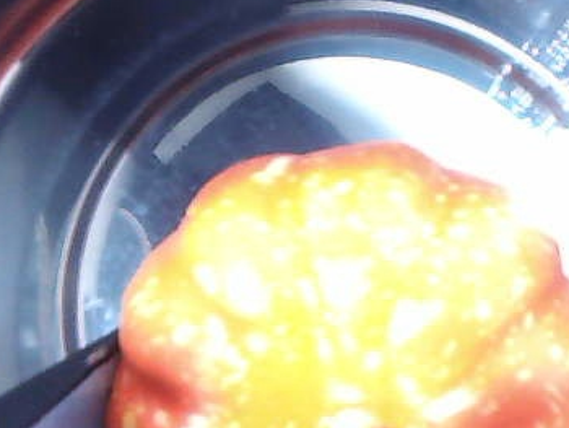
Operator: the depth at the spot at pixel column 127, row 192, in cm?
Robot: The depth is 19.2 centimetres.
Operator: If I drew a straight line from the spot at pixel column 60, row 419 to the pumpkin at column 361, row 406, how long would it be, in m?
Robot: Estimated: 0.044 metres.
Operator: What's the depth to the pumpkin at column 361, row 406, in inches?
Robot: Somewhere near 3.9 inches.
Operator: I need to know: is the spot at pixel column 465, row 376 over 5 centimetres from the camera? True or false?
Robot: True
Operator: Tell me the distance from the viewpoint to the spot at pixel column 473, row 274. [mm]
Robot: Roughly 99 millimetres from the viewpoint.
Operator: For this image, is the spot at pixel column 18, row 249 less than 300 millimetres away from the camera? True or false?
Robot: True
